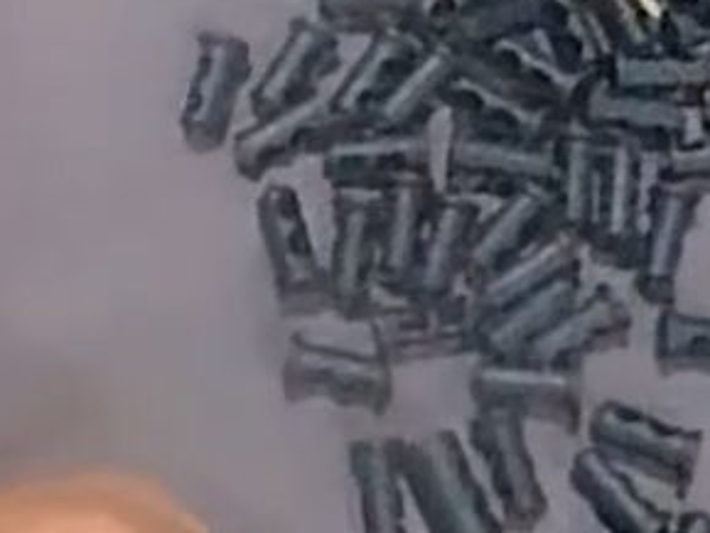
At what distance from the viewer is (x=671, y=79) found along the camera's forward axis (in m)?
0.267

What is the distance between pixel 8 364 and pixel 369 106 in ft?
0.224

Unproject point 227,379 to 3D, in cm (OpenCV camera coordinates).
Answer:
(-1.9, 1.7, 25.9)

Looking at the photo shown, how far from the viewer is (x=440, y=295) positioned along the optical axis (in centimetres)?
26.0

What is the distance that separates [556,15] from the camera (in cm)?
26.8

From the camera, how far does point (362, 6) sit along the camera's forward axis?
0.271 m

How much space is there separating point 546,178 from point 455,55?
25 mm

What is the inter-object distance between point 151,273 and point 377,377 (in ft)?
0.128

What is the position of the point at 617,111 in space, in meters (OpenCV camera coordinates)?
(0.042, -0.025, 0.266)

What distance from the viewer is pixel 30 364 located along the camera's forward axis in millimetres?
259

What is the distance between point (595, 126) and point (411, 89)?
0.099 ft

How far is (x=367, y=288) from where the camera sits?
0.260 meters

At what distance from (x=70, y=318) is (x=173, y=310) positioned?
1.6 cm

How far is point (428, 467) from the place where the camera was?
252mm

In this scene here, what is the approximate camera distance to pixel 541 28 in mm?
268

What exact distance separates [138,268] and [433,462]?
55 millimetres

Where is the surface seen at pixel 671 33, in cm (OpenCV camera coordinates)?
(5.1, -3.8, 26.8)

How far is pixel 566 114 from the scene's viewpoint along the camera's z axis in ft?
0.869
